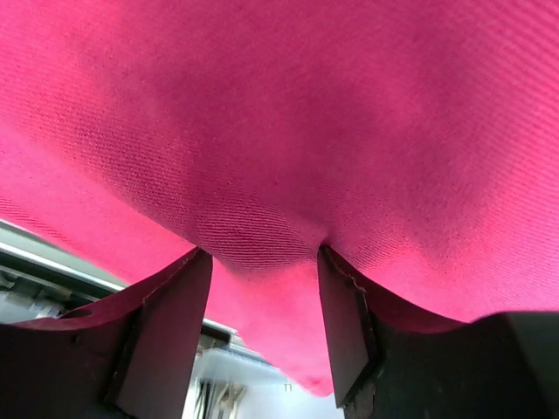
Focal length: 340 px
[request] Between the surface at (320, 187) and the surface at (272, 285), which is further from where the shot was taken?
[1] the surface at (320, 187)
[2] the surface at (272, 285)
[reply] [2] the surface at (272, 285)
[request] Range to the surface at (534, 162)?
[1] 11 cm
[2] 19 cm
[reply] [1] 11 cm
[request] how far away is the surface at (284, 24) from the camera in this shot
[1] 25 cm
[2] 9 cm
[3] 12 cm
[4] 18 cm
[reply] [2] 9 cm
[request] How far is the surface at (96, 203) from where the picture was taken?
[1] 7 cm
[2] 14 cm
[reply] [2] 14 cm
[request] I'd like to know the distance between the surface at (320, 187) and the surface at (284, 24).
[1] 5 cm
[2] 3 cm
[reply] [1] 5 cm
